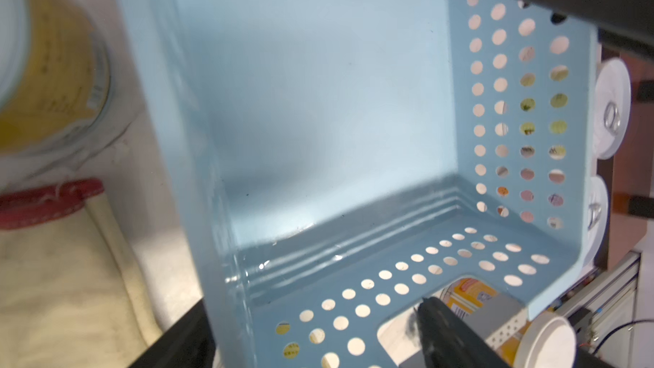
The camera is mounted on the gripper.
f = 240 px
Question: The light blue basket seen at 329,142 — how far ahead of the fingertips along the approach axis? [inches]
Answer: 4 inches.

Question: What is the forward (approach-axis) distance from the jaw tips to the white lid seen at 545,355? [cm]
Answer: 4 centimeters.

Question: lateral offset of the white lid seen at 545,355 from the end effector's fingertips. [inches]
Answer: Right: 6 inches.

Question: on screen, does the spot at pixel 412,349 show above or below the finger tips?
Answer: Below.

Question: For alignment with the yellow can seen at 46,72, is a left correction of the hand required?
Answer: Yep.

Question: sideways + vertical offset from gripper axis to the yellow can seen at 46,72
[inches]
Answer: Left: 3 inches, then up: 3 inches.

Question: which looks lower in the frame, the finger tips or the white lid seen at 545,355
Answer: The white lid seen at 545,355.

